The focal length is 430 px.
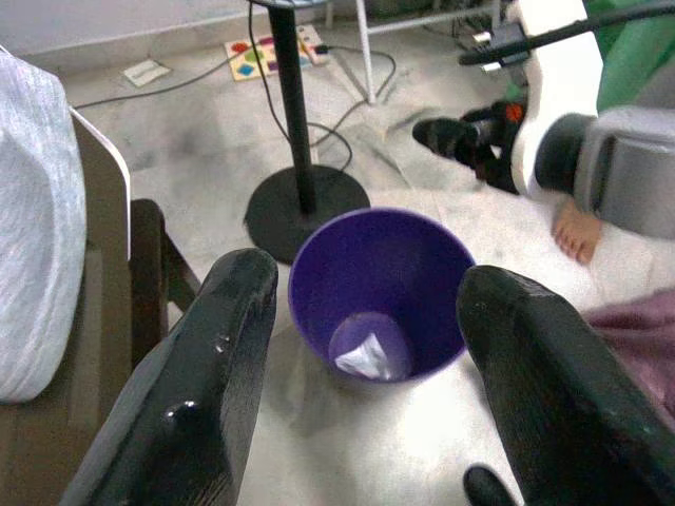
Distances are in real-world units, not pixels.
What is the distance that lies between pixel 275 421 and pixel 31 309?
26.03 inches

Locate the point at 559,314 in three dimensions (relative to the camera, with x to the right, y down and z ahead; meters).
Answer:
(0.037, 0.011, 0.071)

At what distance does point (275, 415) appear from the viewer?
80.4 cm

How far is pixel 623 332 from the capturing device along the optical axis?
0.543m

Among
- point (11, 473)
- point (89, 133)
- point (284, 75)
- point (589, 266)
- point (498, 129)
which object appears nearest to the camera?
point (11, 473)

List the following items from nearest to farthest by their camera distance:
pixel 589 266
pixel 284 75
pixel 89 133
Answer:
1. pixel 89 133
2. pixel 284 75
3. pixel 589 266

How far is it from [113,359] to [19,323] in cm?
10.0

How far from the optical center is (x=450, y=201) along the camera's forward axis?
1.060m

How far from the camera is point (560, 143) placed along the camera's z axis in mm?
244

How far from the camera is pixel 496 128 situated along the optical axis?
0.899 ft

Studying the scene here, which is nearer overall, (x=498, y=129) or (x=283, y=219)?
(x=498, y=129)

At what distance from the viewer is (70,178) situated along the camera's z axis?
254 millimetres

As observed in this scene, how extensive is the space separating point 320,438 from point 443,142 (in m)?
0.653

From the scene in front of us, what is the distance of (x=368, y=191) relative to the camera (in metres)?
1.069

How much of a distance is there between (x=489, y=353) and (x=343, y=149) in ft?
3.586

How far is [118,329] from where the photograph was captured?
1.017ft

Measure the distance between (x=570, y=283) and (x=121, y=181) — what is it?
0.927m

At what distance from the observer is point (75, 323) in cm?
26.8

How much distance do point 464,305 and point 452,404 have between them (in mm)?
794

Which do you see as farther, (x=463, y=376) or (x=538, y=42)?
(x=463, y=376)

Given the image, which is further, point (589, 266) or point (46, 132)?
point (589, 266)

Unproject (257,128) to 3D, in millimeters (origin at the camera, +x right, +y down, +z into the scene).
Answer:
(-228, -344, 1176)

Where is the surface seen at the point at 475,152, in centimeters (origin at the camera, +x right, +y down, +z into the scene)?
(9.2, -6.8, 29.0)
